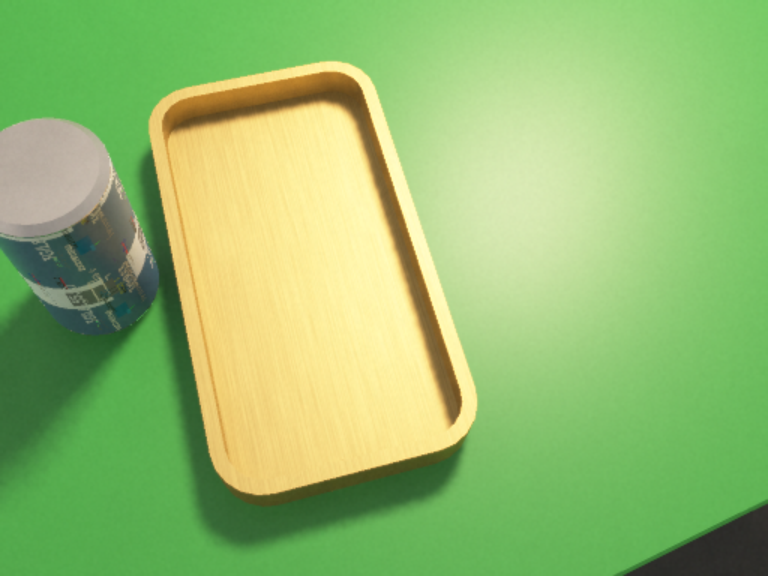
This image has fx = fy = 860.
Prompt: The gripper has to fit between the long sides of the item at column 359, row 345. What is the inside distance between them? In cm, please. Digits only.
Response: 13

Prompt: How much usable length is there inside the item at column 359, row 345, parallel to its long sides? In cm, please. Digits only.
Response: 25

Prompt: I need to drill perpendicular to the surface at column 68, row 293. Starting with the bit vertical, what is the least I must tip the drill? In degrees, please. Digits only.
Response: 90

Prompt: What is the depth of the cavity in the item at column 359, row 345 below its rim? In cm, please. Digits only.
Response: 2

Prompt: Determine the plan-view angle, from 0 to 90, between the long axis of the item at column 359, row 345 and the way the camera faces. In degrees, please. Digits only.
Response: 19

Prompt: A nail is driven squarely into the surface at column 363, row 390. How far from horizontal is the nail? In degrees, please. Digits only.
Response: 90

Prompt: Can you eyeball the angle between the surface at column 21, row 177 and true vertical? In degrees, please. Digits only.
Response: 90

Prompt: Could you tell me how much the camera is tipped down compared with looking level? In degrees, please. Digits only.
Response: 64

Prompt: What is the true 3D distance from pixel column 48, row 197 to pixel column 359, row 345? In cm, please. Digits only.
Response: 18

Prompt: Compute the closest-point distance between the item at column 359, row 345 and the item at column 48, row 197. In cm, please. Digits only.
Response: 1

